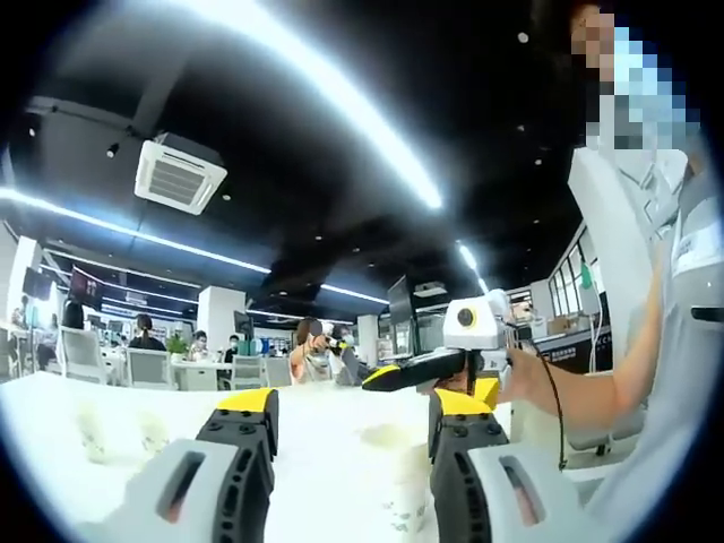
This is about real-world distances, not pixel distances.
How far do you reckon the point at column 215, row 380 is from the point at column 345, row 317?

approximately 4.85 m

Of the point at column 450, row 447 and the point at column 345, row 317, which sits deeper in the scene?

the point at column 345, row 317

The point at column 399, row 134: how much farther than the point at column 361, row 462?

approximately 1.51 m

Compute the depth of the point at column 215, row 380 in camera coordinates.

approximately 2.26 m

Please give distance of the point at column 450, row 447 from the point at column 492, row 229.

approximately 4.19 m

Please compare the point at column 492, row 229 and the point at column 534, row 287 and say which is nearer to the camera.

the point at column 492, row 229

